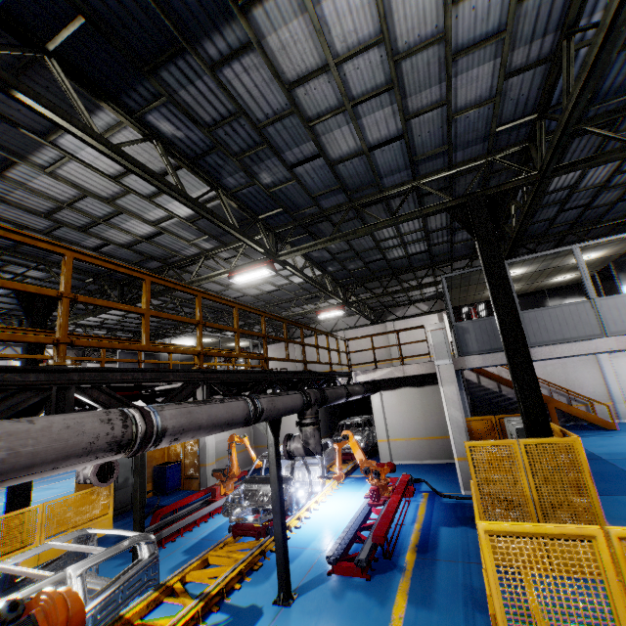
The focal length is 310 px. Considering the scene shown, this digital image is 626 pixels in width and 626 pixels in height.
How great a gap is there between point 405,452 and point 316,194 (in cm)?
1178

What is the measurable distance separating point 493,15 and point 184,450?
56.1 feet

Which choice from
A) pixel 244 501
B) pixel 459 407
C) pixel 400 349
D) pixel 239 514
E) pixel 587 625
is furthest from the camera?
pixel 400 349

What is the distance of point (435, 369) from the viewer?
1098 cm

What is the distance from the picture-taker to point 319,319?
25.4 meters

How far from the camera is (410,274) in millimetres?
17094

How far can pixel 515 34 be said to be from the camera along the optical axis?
539cm

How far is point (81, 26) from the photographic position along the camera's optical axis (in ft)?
15.0

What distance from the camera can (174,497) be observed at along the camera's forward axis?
13.2 metres

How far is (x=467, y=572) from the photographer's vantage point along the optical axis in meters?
5.95

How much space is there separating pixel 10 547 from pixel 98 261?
9321mm

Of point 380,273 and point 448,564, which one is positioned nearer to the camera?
point 448,564

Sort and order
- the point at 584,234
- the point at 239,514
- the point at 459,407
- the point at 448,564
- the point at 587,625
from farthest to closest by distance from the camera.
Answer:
the point at 584,234 > the point at 459,407 > the point at 239,514 > the point at 448,564 > the point at 587,625

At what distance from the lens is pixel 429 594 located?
5.48m

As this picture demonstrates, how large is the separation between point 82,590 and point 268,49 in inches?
324

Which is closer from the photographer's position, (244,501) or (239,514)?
(239,514)

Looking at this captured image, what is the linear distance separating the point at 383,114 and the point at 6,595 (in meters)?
10.4

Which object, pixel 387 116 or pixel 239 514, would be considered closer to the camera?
pixel 387 116

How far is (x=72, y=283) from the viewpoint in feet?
43.2

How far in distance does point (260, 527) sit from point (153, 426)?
626 centimetres

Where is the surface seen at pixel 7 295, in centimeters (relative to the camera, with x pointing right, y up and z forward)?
(-1318, 74, 1349)

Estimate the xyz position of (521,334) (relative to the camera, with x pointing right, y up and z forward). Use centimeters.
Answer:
(473, -48, 709)

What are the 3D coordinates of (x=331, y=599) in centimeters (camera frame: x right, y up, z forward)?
(33, -517, 566)
